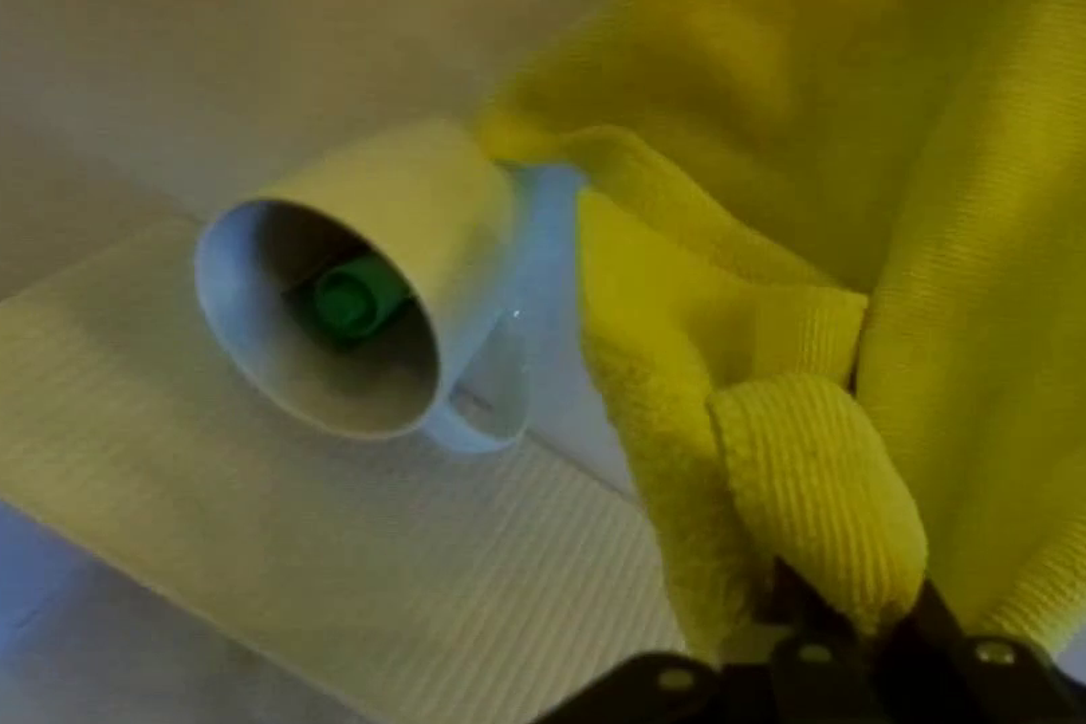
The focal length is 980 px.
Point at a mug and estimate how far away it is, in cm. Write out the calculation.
Position in the image: (406, 199)
Edges: (198, 299), (504, 284)
Apparent size = sqrt((504 - 198)^2 + (299 - 284)^2) = 306 px
Actual size ≈ 9.3 cm
Depth = focal length * actual size / apparent size = 980 * 9.3 / 306 = 29.8 cm
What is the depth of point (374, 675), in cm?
32.3
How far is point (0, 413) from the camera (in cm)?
31.4
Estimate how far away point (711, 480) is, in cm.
16.0
